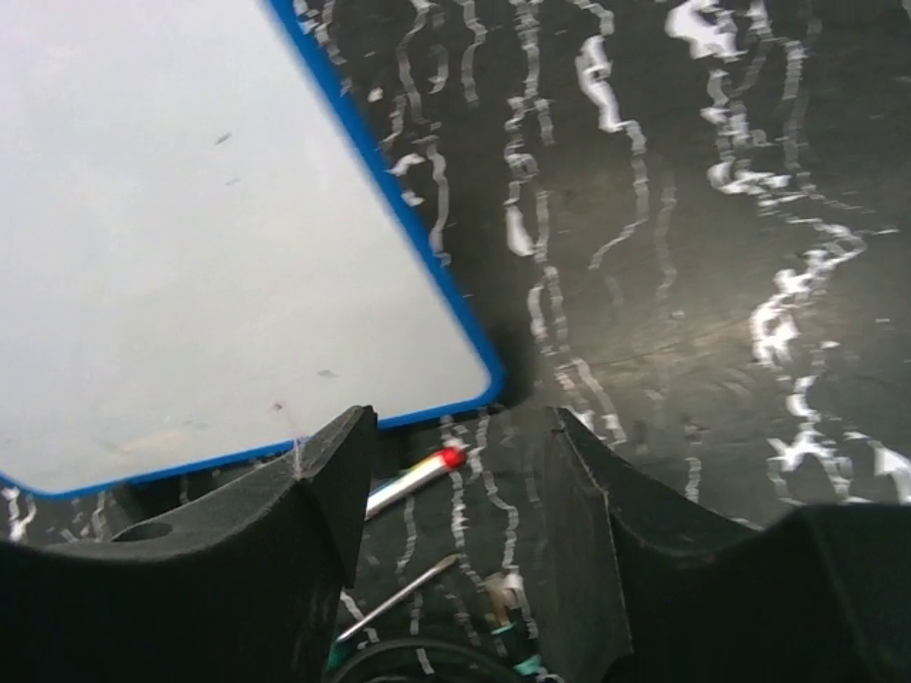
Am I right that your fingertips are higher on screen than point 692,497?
Yes.
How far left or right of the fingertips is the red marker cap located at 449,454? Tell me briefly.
9 millimeters to the left.
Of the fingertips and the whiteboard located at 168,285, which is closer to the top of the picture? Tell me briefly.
The whiteboard located at 168,285 is nearer the top of the picture than the fingertips.
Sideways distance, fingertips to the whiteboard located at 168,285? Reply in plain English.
Roughly 113 millimeters to the left for the whiteboard located at 168,285.
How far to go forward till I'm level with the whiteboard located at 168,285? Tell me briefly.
Something like 88 millimeters.
